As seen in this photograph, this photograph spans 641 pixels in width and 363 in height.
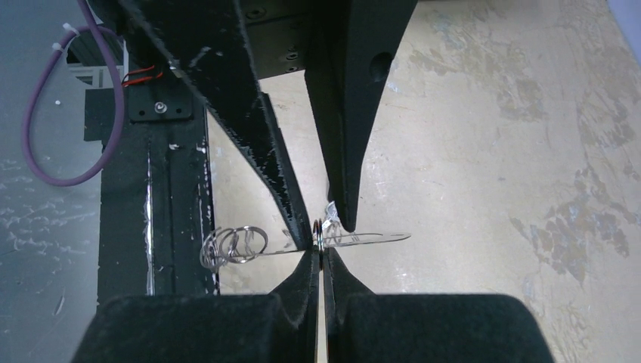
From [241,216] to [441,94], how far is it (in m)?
0.319

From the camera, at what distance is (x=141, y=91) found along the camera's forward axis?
1.256 ft

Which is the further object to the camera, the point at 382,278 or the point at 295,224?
the point at 382,278

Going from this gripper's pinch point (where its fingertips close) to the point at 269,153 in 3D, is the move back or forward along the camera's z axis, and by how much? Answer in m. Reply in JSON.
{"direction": "back", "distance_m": 0.042}

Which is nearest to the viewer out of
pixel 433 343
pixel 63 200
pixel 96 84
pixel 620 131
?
pixel 433 343

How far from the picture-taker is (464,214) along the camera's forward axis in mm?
411

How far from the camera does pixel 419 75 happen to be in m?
0.468

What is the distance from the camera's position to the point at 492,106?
1.549 feet

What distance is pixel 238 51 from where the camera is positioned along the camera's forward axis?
0.075 metres

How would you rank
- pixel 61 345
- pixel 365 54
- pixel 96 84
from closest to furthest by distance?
pixel 365 54 < pixel 61 345 < pixel 96 84

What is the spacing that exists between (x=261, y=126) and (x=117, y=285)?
31.3 cm

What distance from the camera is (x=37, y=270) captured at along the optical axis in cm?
31.4

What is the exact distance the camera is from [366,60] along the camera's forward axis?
0.093 metres

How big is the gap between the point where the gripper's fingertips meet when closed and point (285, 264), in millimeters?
223

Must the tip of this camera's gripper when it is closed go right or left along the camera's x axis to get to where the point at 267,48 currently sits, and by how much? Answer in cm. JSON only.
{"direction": "left", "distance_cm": 2.0}

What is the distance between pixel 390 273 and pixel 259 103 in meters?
0.322

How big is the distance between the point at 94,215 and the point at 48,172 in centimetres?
6.9

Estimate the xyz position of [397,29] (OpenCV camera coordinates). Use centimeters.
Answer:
(1.9, -4.2, 8.8)

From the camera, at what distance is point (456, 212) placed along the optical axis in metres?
0.410

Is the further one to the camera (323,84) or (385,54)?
(323,84)

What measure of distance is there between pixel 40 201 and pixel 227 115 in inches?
14.24

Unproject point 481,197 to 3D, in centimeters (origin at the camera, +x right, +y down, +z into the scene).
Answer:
(20.1, 1.5, 42.3)

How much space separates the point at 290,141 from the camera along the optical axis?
405 mm

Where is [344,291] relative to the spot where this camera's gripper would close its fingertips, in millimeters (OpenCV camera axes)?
(7, 2, -60)

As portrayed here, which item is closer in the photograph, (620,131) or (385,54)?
(385,54)

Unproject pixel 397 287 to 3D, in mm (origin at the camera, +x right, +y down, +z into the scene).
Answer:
(80, 115, 370)

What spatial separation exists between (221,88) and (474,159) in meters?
0.421
